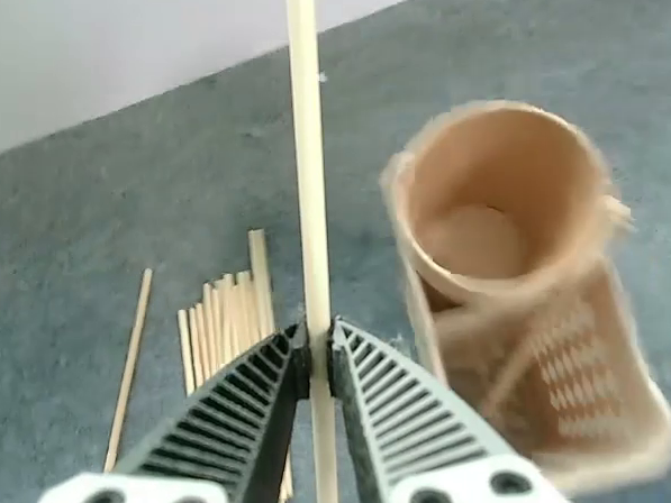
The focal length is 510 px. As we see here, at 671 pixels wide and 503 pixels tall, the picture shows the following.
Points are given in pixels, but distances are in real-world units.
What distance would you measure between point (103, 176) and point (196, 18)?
15.2 centimetres

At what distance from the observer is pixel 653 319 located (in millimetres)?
330

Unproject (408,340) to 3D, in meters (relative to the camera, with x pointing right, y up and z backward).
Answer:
(0.050, -0.062, -0.349)

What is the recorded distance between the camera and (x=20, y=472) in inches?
14.10

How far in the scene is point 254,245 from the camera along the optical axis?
1.287 feet

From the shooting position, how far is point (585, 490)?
0.30 metres

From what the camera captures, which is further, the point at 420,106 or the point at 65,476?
the point at 420,106

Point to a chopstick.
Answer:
(307, 155)

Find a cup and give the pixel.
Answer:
(489, 210)

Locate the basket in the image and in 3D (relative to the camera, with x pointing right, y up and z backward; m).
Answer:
(596, 380), at (0.116, -0.057, -0.224)

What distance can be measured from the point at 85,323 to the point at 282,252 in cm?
16.0

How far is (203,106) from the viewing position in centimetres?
44.8

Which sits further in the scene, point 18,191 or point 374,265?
point 18,191

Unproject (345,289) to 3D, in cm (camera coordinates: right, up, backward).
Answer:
(0.7, -2.8, -36.9)

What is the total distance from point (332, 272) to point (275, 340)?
0.835 feet

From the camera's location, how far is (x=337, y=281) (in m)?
0.37

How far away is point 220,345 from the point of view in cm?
36.6

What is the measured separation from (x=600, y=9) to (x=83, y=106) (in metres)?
0.45

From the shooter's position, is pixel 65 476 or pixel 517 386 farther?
pixel 65 476

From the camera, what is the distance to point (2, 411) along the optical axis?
14.83 inches
